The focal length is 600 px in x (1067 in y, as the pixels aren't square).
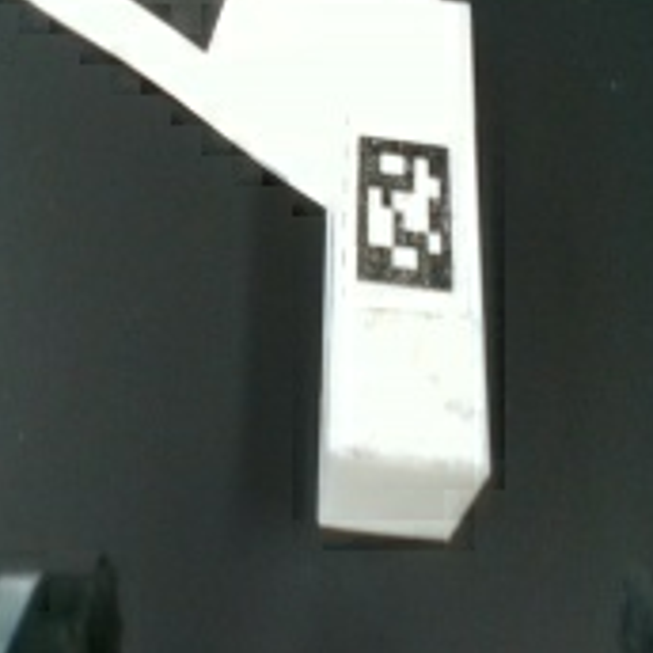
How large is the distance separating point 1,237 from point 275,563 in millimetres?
81

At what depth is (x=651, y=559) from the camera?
14.1 centimetres

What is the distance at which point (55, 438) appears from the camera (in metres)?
0.137

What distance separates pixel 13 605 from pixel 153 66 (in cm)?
10.5

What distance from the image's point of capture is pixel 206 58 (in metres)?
0.164

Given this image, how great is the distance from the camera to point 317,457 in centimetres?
14.1

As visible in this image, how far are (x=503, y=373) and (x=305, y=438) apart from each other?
5.0 centimetres

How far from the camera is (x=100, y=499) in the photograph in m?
0.135

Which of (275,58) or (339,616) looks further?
(275,58)

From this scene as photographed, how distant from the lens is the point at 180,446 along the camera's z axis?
139 mm

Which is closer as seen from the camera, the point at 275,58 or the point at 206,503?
the point at 206,503

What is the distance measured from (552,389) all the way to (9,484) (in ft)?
0.419

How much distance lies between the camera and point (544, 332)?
0.153m

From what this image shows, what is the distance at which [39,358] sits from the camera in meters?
0.141

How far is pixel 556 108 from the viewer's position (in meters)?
0.169

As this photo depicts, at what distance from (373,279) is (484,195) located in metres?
0.054

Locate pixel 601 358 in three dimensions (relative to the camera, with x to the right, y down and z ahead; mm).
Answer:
(70, 5, 152)

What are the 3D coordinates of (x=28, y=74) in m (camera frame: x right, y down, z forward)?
(-0.079, -0.038, 0.159)

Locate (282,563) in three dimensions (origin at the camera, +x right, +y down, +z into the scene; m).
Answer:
(-0.010, 0.030, 0.135)

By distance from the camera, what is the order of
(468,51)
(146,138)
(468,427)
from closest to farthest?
(468,427), (468,51), (146,138)

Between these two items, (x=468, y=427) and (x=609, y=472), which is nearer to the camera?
(x=468, y=427)

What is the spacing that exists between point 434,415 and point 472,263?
2.1cm

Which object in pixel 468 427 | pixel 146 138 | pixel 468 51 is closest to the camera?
pixel 468 427
